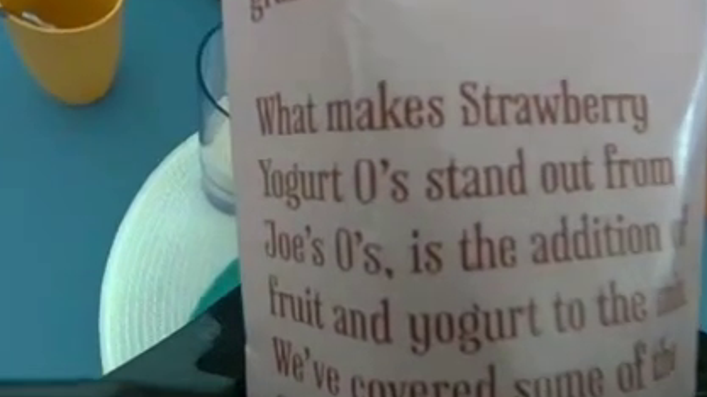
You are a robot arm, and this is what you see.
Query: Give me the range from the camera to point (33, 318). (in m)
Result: It's about 0.355 metres away.
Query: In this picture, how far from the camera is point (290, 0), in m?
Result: Roughly 0.045 metres.
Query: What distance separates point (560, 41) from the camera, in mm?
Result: The camera is 43 millimetres from point (560, 41).
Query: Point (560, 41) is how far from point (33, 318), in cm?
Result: Estimated: 39.5 centimetres.
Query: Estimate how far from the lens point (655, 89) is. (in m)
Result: 0.046 metres or so.
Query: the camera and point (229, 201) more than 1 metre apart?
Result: no
